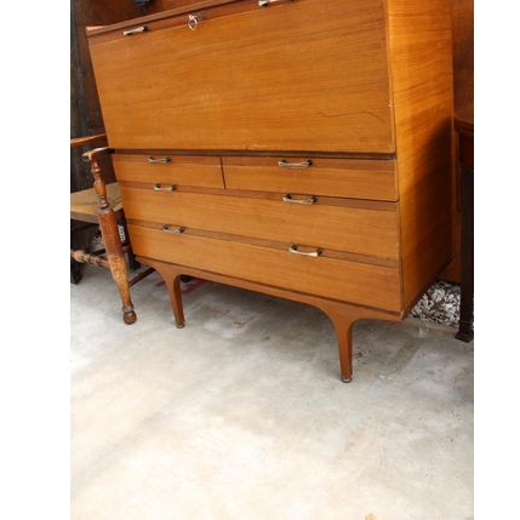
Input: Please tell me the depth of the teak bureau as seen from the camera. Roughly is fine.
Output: 2.2 metres.
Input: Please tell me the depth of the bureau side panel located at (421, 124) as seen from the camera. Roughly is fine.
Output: 2.2 metres.
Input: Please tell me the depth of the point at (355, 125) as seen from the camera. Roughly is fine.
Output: 2.1 metres.
